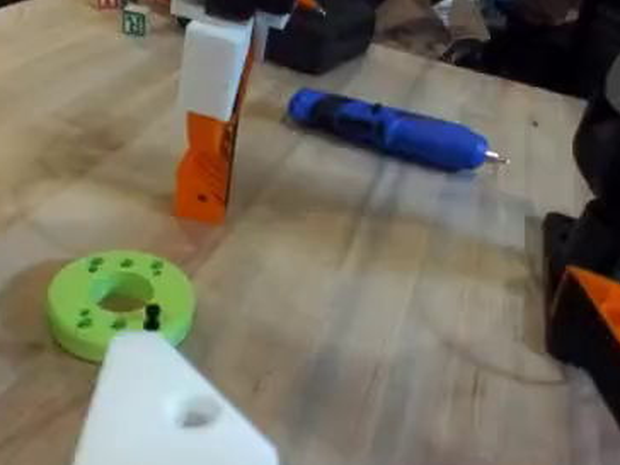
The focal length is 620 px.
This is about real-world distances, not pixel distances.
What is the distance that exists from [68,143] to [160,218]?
5.46 inches

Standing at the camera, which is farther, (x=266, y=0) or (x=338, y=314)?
(x=338, y=314)

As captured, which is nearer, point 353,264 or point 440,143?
point 353,264

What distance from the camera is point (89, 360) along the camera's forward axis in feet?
1.140

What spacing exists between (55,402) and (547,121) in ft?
2.312

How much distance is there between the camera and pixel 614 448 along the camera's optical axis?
375 millimetres

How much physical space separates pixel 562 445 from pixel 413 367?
0.096 metres

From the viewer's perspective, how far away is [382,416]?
1.186 feet

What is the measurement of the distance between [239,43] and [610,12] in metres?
1.469

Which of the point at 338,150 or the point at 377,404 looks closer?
the point at 377,404

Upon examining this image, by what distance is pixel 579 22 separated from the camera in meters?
1.623

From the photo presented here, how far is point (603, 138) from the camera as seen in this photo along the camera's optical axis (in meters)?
0.418

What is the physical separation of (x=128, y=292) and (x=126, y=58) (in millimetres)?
434

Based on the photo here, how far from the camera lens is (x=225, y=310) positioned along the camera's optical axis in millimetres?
409

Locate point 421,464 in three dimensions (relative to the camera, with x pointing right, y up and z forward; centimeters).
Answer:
(6.1, -12.7, 34.0)

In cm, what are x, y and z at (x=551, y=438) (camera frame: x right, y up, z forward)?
(14.3, -12.3, 37.4)

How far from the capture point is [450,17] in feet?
4.824

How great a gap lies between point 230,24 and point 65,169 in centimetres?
22.6

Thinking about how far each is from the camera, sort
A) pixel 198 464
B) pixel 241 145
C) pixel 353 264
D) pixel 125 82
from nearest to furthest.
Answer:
1. pixel 198 464
2. pixel 353 264
3. pixel 241 145
4. pixel 125 82

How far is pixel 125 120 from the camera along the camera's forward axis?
607 mm

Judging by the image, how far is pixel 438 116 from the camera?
76.9cm

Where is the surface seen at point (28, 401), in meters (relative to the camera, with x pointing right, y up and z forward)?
(-0.150, -0.090, 0.320)

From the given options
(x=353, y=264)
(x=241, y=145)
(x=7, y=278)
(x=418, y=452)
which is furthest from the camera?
(x=241, y=145)
